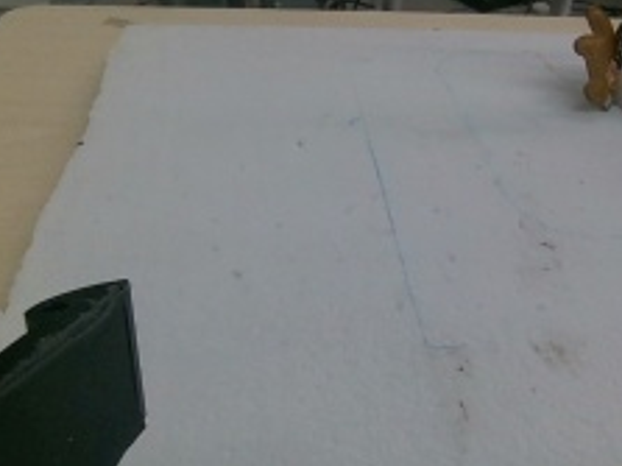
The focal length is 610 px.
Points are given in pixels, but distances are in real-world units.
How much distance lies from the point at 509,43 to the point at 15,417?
0.386 m

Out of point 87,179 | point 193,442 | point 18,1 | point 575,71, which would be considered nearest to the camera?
point 193,442

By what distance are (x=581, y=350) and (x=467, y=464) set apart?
62 millimetres

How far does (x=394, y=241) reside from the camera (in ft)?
0.779

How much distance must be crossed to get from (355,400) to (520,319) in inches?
2.68

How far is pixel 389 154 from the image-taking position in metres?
0.284

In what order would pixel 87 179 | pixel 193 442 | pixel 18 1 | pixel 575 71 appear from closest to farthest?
pixel 193 442 < pixel 87 179 < pixel 575 71 < pixel 18 1

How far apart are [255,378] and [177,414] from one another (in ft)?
0.083

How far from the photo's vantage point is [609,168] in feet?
0.917

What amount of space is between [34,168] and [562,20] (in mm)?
389

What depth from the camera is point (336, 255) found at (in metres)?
0.231

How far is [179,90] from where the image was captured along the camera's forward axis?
0.325 meters

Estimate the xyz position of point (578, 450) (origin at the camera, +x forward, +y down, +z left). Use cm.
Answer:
(16.7, 6.4, -7.9)

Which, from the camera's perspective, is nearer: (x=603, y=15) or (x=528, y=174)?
(x=528, y=174)

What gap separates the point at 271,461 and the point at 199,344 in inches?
1.92

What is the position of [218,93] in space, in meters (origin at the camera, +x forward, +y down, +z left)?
(0.323, -0.071, 0.046)

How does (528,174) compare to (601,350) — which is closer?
(601,350)

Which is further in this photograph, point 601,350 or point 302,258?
point 302,258

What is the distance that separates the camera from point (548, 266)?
0.227 meters

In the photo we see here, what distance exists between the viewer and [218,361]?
19.3cm

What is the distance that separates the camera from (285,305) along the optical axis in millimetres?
211

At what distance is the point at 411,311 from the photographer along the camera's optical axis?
8.23 inches

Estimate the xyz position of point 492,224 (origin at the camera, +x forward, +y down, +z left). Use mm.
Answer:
(246, -3, -75)
